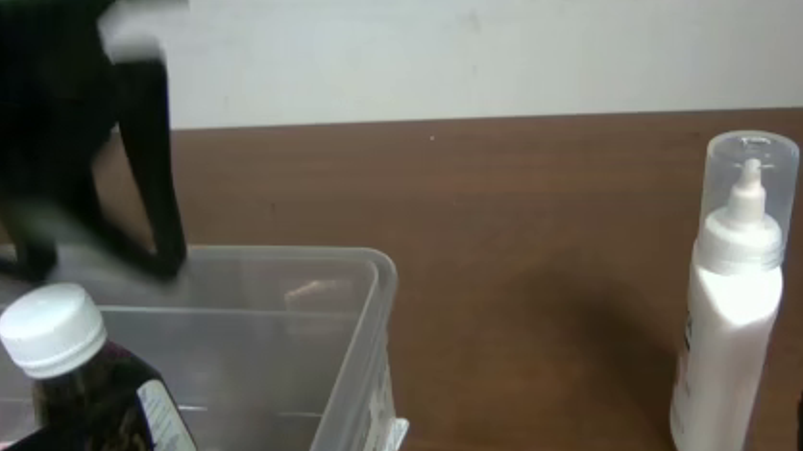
end effector lateral offset to the white spray bottle seen at (727, 332) (inches; use signs: + is right)	+3.9
tool tip to the white spray bottle seen at (727, 332) along axis (inches)	4.4
sideways move to the white cap seen at (52, 329) (inches; positive means right)	-5.1
